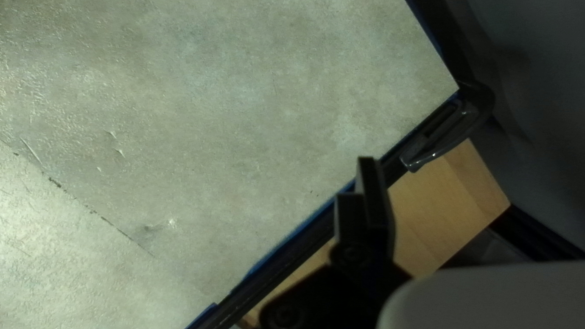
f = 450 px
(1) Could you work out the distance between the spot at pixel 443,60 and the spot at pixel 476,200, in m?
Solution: Approximately 0.161m.
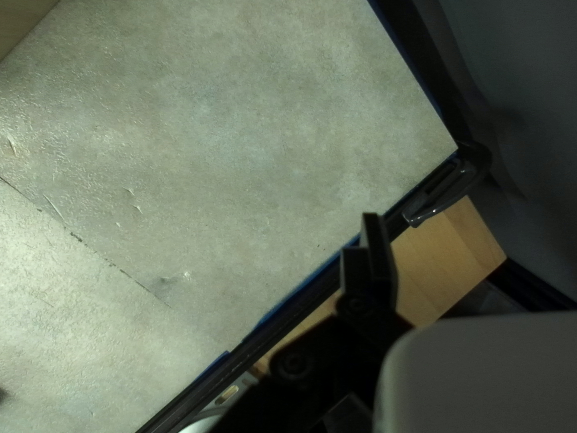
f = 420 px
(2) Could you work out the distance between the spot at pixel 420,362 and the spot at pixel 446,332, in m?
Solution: Approximately 0.008m.
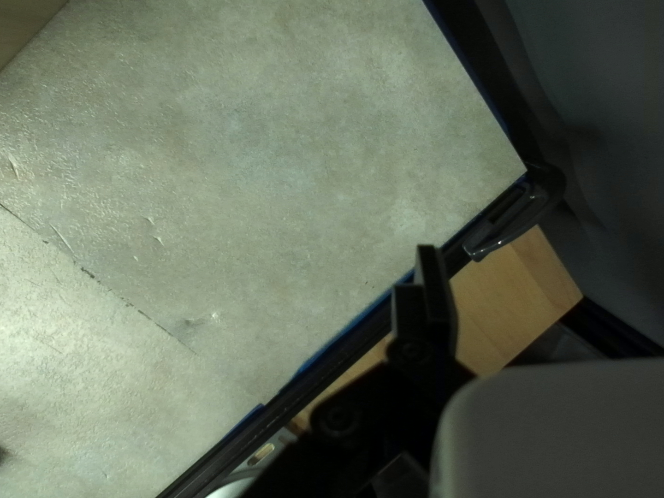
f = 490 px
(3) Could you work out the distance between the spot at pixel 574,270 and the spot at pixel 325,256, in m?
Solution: Approximately 0.438m.
